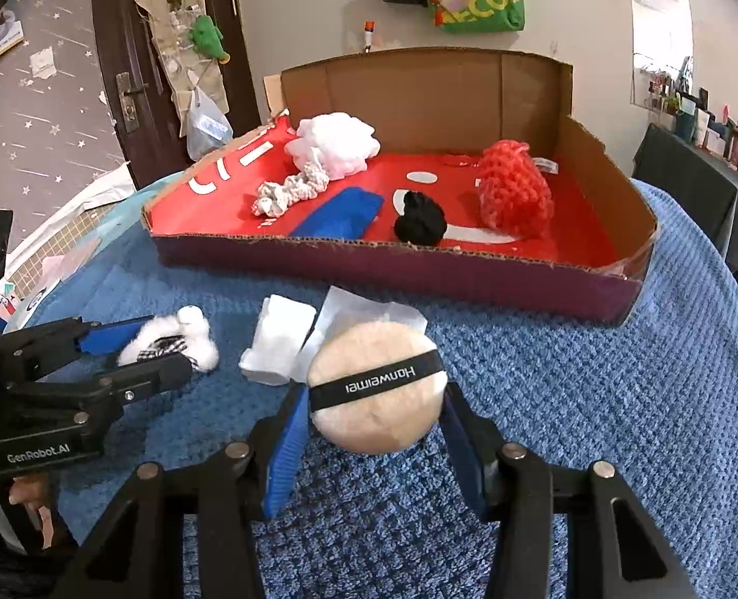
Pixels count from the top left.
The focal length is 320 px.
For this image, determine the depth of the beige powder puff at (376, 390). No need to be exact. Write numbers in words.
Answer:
eleven centimetres
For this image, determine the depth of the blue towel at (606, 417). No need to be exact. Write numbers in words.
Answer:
eleven centimetres
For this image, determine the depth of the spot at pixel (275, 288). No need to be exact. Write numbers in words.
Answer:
twenty centimetres
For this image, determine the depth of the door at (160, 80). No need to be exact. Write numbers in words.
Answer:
eighty-five centimetres
